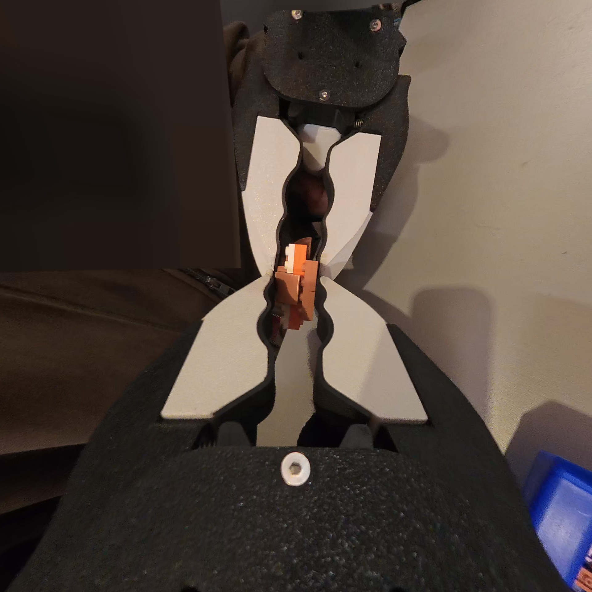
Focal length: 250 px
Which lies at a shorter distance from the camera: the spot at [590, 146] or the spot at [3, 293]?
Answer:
The spot at [3, 293]
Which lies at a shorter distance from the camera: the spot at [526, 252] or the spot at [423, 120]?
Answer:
The spot at [526, 252]
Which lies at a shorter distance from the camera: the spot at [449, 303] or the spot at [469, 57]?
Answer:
The spot at [449, 303]
